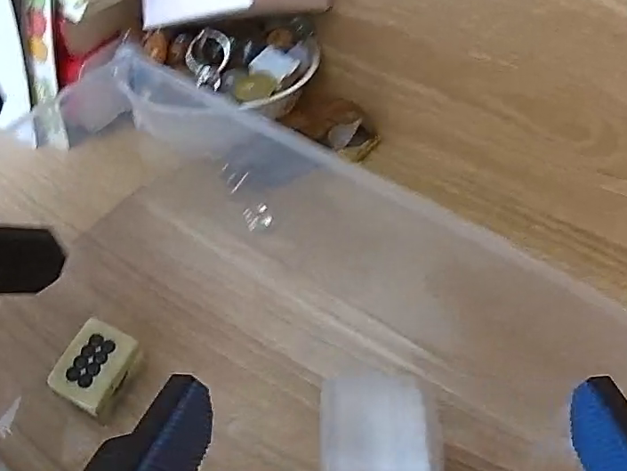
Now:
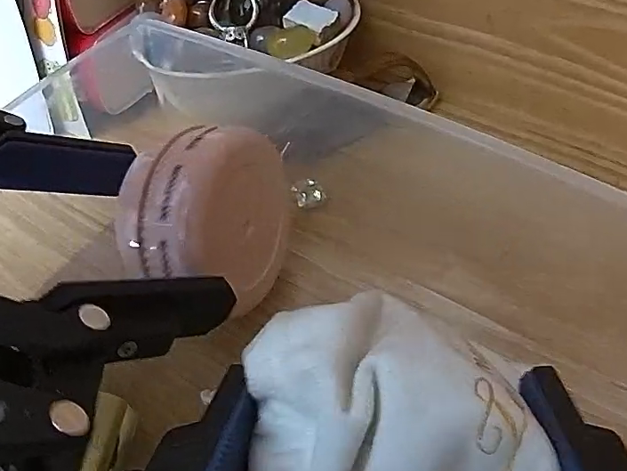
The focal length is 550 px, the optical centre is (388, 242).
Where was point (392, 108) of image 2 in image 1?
[325, 159]
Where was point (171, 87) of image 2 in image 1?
[147, 115]
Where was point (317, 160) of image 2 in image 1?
[267, 190]
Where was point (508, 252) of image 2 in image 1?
[419, 285]
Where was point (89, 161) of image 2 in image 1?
moved
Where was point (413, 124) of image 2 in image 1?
[340, 174]
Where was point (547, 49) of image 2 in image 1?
[478, 106]
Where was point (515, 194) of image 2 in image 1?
[426, 241]
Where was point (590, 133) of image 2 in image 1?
[510, 181]
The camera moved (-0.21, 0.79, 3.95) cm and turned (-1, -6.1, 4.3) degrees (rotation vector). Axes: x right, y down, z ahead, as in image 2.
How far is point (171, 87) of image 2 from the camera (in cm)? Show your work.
Same point in image 1: (147, 115)
Lens distortion: too large to triangulate
Depth ≈ 21.0 cm
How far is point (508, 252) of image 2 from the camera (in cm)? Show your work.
Same point in image 1: (419, 285)
Lens distortion: small
With the camera's turn undone = (419, 285) rotated by (1, 6.1, -4.3) degrees = (481, 271)
Shift in x = 481 - 508 = -27 px
Pixels from centre = 481 - 388 = 93 px
Depth = (focal length * move right - pixels from centre * move ahead) / shift = (550 * (-0.21) - 93 * 3.95) / (-27) = (-115.5 - 367.35) / (-27) = -482.85 / (-27) = 17.9 cm
